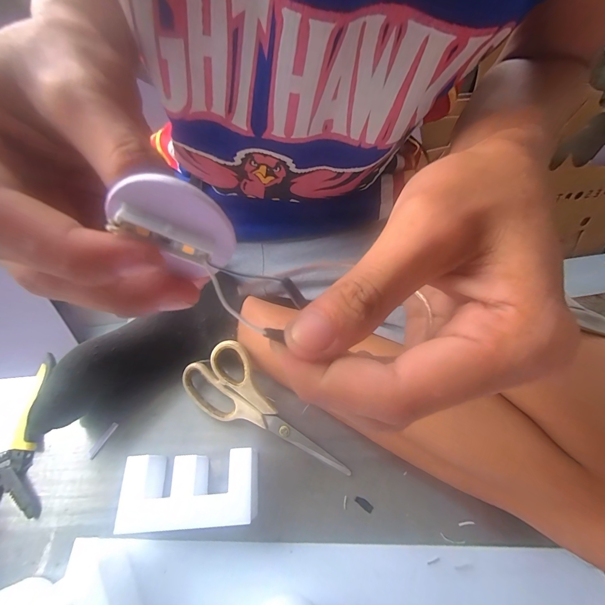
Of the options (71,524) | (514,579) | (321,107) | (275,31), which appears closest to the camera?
(275,31)

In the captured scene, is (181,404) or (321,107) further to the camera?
(181,404)

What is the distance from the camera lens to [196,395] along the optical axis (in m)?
0.327

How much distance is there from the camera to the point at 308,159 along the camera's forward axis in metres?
0.252

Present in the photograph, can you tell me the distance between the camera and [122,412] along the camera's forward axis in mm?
329

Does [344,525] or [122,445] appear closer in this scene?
[344,525]

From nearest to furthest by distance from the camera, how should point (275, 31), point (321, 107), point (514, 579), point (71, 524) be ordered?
point (275, 31)
point (321, 107)
point (514, 579)
point (71, 524)

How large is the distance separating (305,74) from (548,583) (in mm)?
422

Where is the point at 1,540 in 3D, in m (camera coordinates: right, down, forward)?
(-0.269, 0.213, 0.280)

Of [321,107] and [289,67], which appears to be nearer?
[289,67]

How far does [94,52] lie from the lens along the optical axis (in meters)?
0.110

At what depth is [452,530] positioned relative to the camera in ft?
0.913

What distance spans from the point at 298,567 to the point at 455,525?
0.144 meters

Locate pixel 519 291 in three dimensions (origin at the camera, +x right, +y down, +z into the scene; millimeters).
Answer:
(58, -3, 84)

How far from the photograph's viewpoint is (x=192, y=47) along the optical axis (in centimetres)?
19.1

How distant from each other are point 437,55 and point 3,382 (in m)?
0.513

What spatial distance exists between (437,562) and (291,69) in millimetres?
386

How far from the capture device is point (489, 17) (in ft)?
0.547

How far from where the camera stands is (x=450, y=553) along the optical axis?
26.5cm

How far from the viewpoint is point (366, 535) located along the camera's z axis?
27.7 centimetres

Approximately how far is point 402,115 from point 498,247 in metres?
0.166

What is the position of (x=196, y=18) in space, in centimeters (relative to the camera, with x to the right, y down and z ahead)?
(-6.1, -16.4, 18.1)

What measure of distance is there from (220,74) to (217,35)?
2.1 cm
